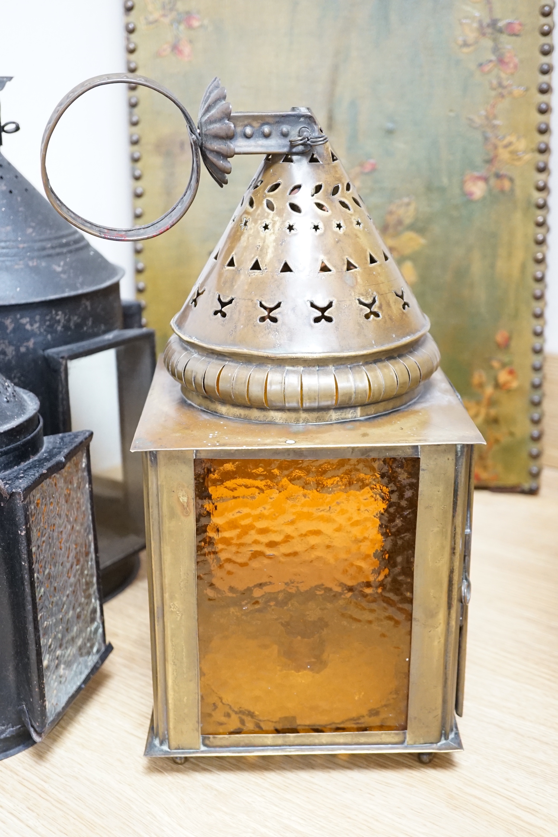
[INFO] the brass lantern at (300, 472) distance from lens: 64.5 centimetres
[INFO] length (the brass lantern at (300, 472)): 32.4 centimetres
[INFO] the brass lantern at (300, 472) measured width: 16.7 centimetres
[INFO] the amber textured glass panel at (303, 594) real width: 11.1 centimetres
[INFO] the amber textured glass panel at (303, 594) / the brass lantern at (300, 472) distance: 6.7 centimetres
